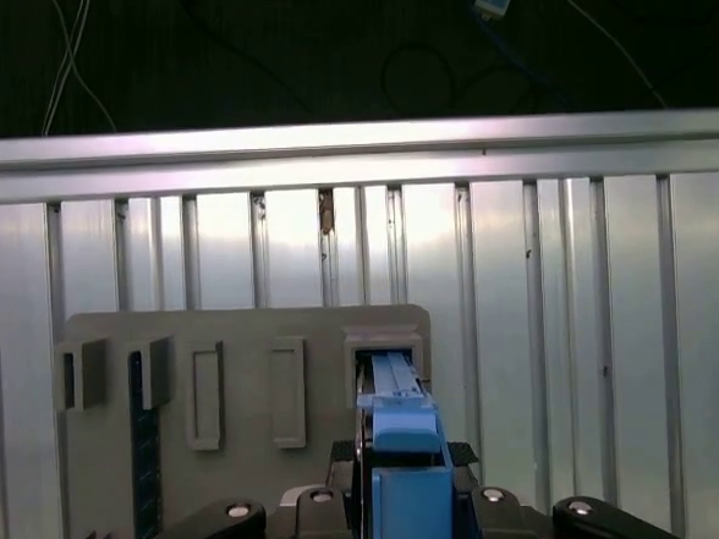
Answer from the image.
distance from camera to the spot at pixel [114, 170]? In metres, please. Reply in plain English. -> The spot at pixel [114, 170] is at a depth of 0.287 metres.
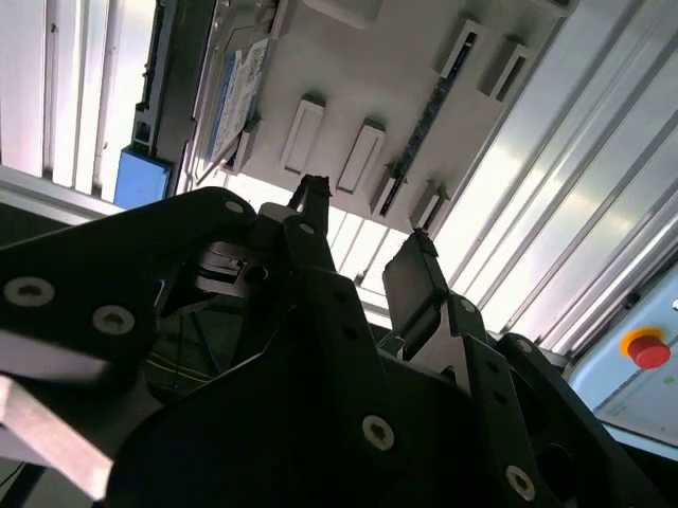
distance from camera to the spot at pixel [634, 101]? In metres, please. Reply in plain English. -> The spot at pixel [634, 101] is at a depth of 0.302 metres.
